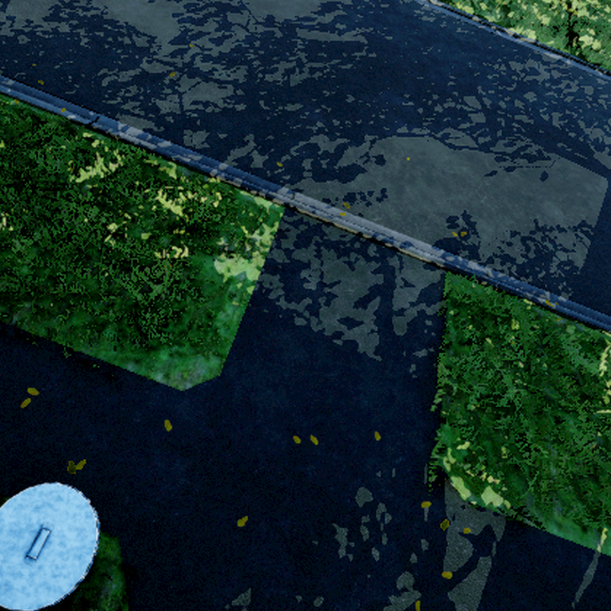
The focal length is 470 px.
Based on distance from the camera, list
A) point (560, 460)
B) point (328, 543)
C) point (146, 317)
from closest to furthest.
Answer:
point (328, 543) → point (146, 317) → point (560, 460)

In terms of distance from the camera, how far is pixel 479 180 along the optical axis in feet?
24.1

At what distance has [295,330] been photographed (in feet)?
16.7

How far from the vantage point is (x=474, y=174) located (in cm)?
737

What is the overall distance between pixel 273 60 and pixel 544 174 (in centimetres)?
488

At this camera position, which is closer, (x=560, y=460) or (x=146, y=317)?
(x=146, y=317)

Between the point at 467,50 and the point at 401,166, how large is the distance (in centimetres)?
420

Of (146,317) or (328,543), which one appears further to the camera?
(146,317)

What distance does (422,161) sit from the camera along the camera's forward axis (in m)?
7.18

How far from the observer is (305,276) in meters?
5.50

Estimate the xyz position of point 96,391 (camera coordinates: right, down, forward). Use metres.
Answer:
(-1.90, 0.76, 4.19)

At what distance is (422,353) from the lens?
5.45 m

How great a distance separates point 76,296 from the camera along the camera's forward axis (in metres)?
4.54

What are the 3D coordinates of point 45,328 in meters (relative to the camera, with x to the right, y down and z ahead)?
(-2.46, 0.21, 4.27)

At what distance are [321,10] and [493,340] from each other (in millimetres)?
6870

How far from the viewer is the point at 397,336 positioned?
215 inches

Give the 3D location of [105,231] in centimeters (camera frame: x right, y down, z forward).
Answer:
(-220, -83, 493)

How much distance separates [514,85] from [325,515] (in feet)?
28.4

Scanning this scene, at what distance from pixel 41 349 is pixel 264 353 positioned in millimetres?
2116

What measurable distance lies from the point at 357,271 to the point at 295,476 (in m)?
2.52

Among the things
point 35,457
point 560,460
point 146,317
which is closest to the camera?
point 35,457

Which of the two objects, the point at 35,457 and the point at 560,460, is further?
the point at 560,460

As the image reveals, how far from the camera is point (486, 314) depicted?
240 inches
